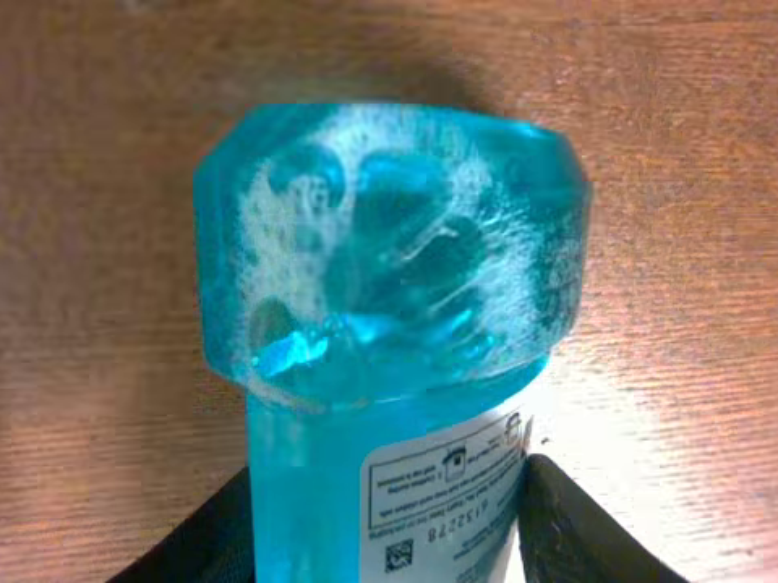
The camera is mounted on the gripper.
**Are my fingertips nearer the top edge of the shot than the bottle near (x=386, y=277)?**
No.

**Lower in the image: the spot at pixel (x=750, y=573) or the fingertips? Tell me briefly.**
In the image, the spot at pixel (x=750, y=573) appears lower than the fingertips.

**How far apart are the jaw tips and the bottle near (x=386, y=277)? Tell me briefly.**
Right now, the bottle near (x=386, y=277) is 1.8 inches from the gripper tips.

